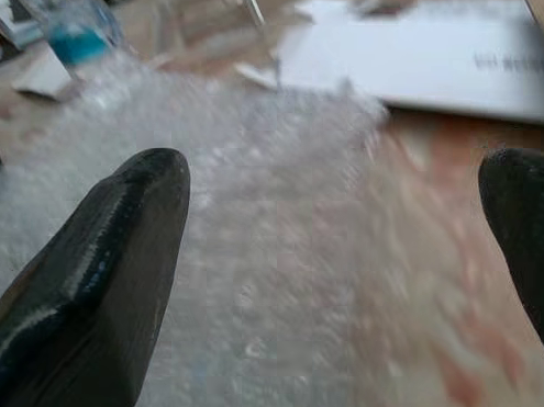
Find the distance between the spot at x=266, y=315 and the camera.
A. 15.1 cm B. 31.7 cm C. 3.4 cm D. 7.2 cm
A.
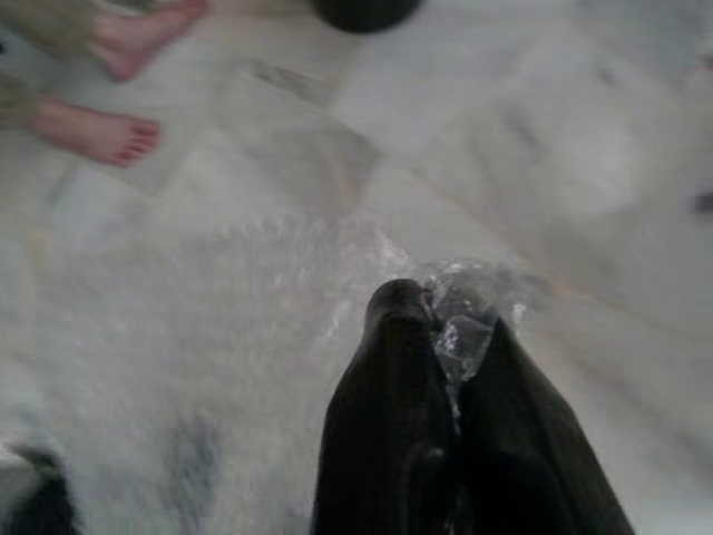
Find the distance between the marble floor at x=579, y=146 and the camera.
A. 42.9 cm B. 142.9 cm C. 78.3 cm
C.
